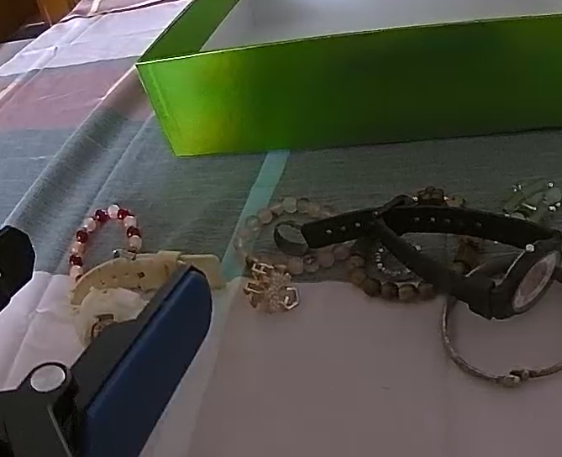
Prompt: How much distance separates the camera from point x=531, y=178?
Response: 24.3 cm

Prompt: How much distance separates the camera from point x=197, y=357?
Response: 22.9 cm

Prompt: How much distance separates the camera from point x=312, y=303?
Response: 23.3 cm

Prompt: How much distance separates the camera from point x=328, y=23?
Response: 43.2 cm

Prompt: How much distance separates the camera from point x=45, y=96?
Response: 50.0 cm

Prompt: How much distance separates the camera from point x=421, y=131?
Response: 28.5 cm

